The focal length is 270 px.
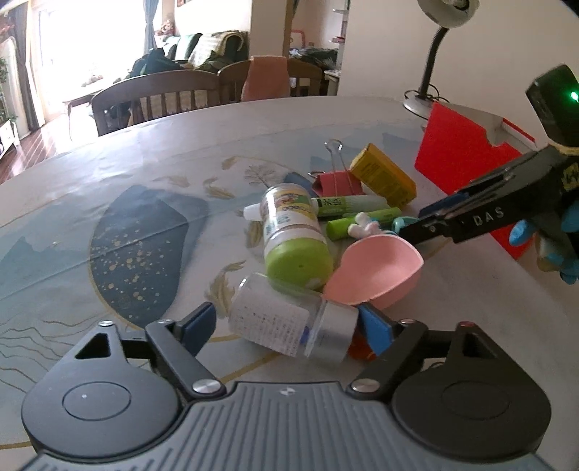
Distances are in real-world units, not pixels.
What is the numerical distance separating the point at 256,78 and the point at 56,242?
912 mm

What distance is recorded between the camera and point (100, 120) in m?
0.673

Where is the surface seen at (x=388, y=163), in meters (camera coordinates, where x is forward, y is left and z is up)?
(0.257, -0.104, 0.080)

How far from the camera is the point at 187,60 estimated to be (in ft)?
6.393

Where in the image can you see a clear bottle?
(286, 315)

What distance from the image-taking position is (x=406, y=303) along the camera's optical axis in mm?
194

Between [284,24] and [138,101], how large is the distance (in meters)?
1.520

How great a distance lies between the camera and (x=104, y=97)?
638 mm

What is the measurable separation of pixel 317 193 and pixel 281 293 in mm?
159

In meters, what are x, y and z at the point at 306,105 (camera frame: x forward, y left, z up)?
(0.522, -0.041, 0.287)

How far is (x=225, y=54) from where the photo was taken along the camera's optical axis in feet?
5.157

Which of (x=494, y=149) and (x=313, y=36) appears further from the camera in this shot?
(x=313, y=36)

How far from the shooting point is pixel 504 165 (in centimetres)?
18.8

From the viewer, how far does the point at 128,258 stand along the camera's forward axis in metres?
0.204

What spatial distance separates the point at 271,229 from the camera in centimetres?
18.7

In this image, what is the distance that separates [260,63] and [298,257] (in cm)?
96.4

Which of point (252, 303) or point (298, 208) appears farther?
point (298, 208)

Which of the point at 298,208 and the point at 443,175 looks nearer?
the point at 298,208
